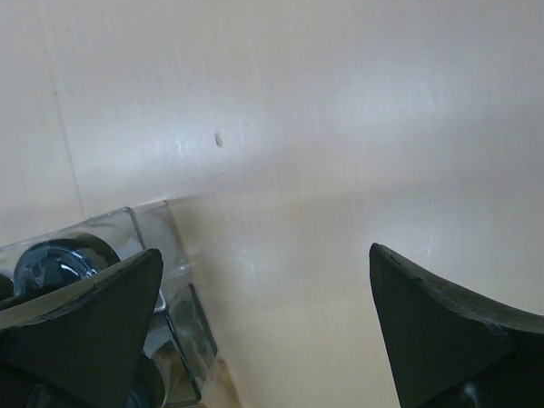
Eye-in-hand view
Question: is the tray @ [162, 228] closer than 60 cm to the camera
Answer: yes

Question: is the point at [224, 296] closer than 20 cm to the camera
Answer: no

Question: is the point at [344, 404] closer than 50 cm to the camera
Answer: yes

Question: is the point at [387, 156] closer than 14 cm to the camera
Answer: no

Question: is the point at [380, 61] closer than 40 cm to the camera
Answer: yes

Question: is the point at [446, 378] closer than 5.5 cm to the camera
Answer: no

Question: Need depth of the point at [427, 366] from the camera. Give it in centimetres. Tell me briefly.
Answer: The range from the camera to the point at [427, 366] is 9 cm.

